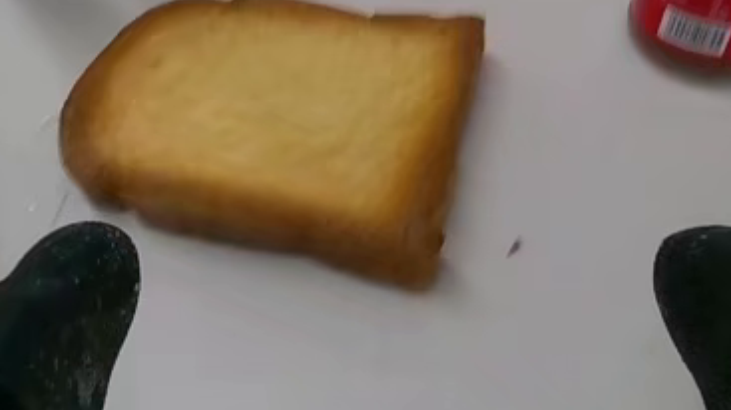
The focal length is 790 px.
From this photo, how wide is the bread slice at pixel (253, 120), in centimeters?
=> 14.3 cm.
